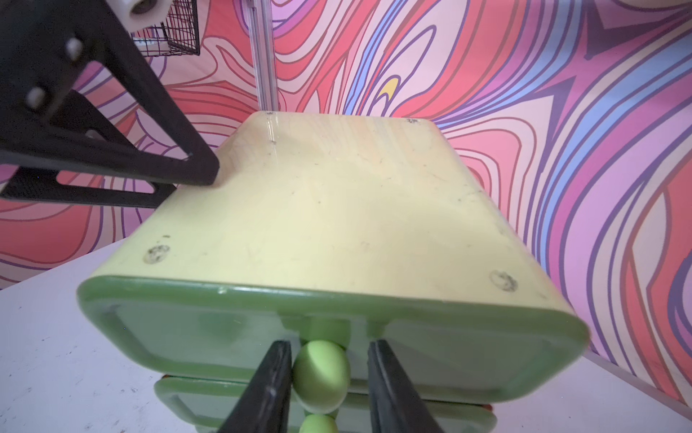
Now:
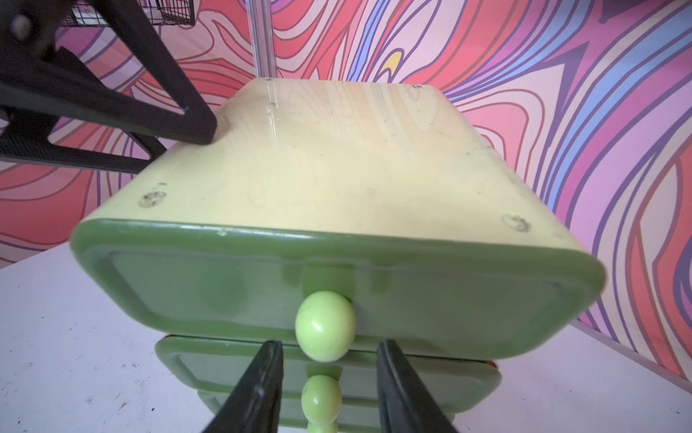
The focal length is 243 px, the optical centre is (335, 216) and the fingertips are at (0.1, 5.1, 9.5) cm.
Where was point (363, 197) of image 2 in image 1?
[357, 252]
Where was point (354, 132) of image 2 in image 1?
[351, 175]
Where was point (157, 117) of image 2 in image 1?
[161, 166]
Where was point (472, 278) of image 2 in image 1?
[460, 332]
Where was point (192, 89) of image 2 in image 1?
[195, 135]
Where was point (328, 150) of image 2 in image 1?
[325, 197]
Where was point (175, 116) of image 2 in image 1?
[178, 162]
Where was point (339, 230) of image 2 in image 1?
[333, 288]
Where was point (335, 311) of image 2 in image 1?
[330, 360]
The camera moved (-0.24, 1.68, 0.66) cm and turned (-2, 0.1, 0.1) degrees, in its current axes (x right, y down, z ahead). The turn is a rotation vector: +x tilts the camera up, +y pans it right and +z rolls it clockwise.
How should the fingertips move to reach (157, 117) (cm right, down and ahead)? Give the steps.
In image 1: (161, 166)
Lens distortion: small
Corrected for the turn = (161, 166) rotated by (2, -0.1, -0.1) degrees = (159, 157)
Disparity in y = 157 - 117 = 40 px
Pixels from centre = 157 - 216 = -59 px
Depth = (focal length × move down - pixels from centre × move ahead) / disparity = (243 × 1.68 - (-59) × 0.66) / 40 = (408.24 - (-38.94)) / 40 = 447.18 / 40 = 11.2 cm
Right of the camera ≈ -8.2 cm
Down from the camera ≈ -4.3 cm
From the fingertips = (right, down, depth) - fingertips = (-8.2, -4.3, 11.2) - (0.1, 5.1, 9.5) = (-8.3, -9.4, 1.7) cm
Between the fingers? no
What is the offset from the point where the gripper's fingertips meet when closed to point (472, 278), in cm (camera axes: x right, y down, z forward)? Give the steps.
In image 1: (460, 332)
Lens distortion: small
Corrected for the turn = (460, 332) rotated by (2, -0.1, -0.1) degrees = (458, 321)
Disparity in y = 321 - 278 = 43 px
Pixels from centre = 321 - 216 = 105 px
Depth = (focal length × move down - pixels from centre × move ahead) / disparity = (243 × 1.68 - 105 × 0.66) / 43 = (408.24 - 69.3) / 43 = 338.94 / 43 = 7.9 cm
Right of the camera = (x - centre x) × depth / focal length = (472 - 335) × 7.9 / 243 = 4.5 cm
Down from the camera = (y - centre y) × depth / focal length = (278 - 216) × 7.9 / 243 = 2.0 cm
From the fingertips = (right, down, depth) - fingertips = (4.5, 2.0, 7.9) - (0.1, 5.1, 9.5) = (4.4, -3.1, -1.6) cm
Between the fingers? no
